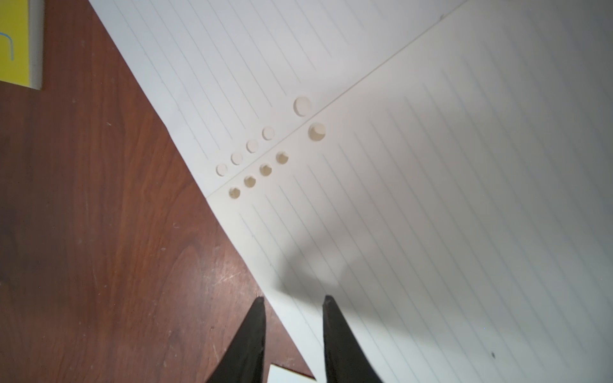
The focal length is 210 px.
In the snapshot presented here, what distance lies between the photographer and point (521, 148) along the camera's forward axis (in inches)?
3.49

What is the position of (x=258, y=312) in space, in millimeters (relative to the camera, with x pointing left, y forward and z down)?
(16, 83, 44)

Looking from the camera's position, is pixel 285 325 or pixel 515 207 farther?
pixel 285 325

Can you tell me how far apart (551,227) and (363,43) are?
4.24 inches

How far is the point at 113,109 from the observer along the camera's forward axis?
117 millimetres

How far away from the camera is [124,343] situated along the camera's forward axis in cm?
13.6

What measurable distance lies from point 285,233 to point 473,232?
86 millimetres

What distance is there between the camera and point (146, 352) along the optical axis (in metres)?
0.134

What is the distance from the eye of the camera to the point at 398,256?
10.2 centimetres

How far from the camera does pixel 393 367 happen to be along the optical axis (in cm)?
10.9

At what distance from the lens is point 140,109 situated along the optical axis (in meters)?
0.114

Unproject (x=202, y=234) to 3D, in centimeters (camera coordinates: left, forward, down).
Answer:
(5.3, 11.7, 2.2)

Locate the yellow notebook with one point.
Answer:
[13, 39]

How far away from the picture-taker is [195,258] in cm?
12.0

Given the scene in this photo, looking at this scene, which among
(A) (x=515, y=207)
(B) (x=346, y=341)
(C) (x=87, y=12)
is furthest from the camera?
(C) (x=87, y=12)

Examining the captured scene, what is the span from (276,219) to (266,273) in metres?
0.028

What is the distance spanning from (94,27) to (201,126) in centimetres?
7.7
